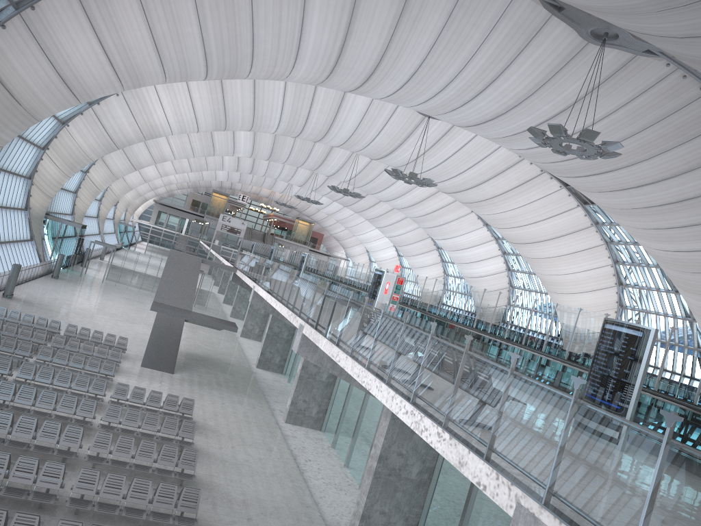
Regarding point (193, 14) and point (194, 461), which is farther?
point (193, 14)

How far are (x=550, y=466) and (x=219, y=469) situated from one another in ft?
46.2

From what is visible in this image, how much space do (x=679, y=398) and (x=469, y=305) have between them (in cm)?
940

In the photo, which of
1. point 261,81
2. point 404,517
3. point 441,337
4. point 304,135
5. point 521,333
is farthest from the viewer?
point 304,135

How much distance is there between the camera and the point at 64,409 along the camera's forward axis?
55.0 ft

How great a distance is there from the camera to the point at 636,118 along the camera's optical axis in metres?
30.3

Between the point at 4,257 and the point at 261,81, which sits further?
the point at 261,81

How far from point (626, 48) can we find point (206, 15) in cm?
1812

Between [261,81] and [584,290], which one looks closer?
[261,81]

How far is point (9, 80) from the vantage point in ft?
83.0

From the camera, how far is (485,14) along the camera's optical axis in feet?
85.6

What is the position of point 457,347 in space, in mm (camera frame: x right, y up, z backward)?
(1217, -960, -6894)

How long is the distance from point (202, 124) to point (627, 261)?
35.9 metres

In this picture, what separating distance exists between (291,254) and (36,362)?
110 feet

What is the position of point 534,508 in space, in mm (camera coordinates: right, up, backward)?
(1492, -1992, -4927)

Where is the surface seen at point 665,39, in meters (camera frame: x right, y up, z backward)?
(11.63, 8.25, -22.39)

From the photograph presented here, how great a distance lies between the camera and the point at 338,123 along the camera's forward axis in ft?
153

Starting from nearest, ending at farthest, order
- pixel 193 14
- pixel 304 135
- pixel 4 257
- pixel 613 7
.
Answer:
pixel 613 7 < pixel 193 14 < pixel 4 257 < pixel 304 135

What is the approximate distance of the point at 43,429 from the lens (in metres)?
14.5

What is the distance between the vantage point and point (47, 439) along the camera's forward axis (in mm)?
14465

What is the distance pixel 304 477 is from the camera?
1891 centimetres

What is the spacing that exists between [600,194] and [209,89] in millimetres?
27206

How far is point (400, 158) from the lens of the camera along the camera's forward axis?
51.0 meters
